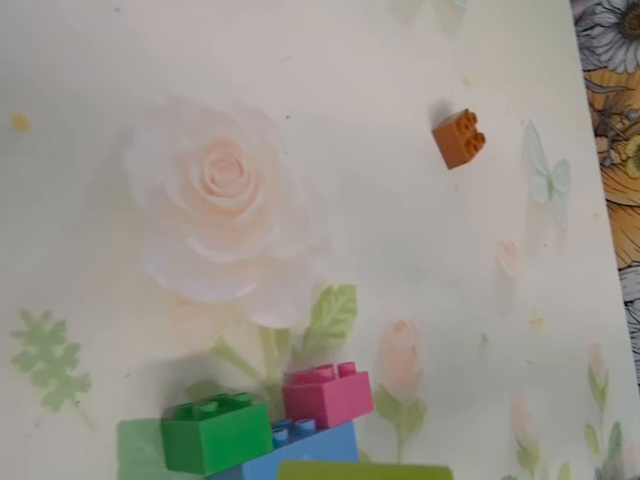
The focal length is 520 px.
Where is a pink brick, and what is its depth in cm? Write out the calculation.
Pixel: (326, 393)
Edge pixels: (285, 404), (370, 388)
Span in the image = √((370 - 285)² + (404 - 388)²) = 86 px
True span ≈ 4.3 cm
Depth = focal length · true span / span in the image = 520 · 4.3 / 86 = 26.0 cm
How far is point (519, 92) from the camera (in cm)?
53.7
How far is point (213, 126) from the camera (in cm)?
26.0
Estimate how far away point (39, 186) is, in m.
0.199
